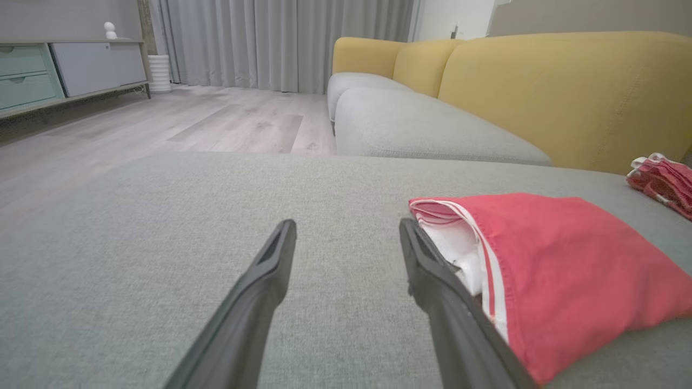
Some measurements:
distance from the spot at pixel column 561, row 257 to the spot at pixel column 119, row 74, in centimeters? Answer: About 290.1 centimeters.
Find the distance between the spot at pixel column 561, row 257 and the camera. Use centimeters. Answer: About 20.3 centimeters.
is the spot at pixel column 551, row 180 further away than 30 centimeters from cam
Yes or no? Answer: Yes.
